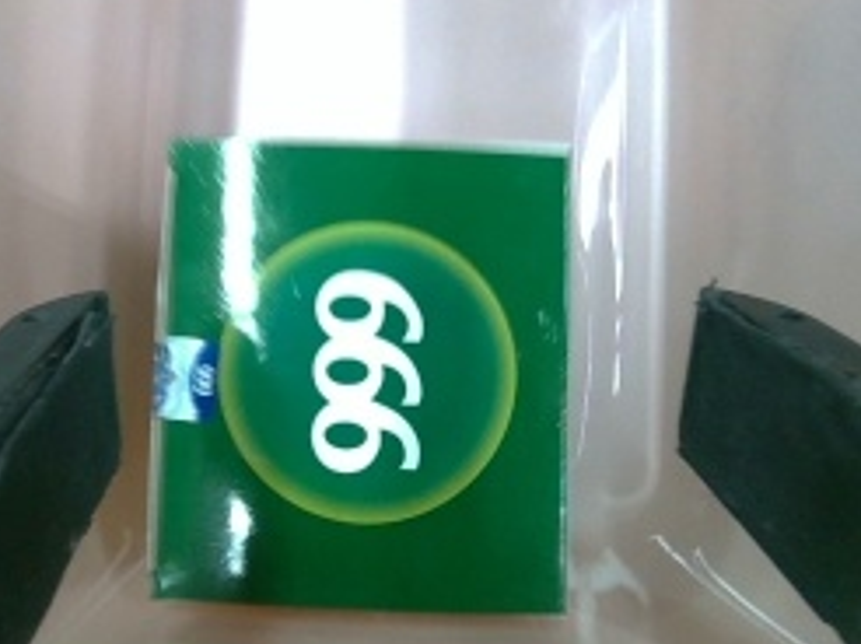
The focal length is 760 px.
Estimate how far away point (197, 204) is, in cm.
14.6
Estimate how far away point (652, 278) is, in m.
0.226
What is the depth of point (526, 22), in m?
0.232
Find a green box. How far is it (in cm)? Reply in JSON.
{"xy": [362, 470], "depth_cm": 14.2}
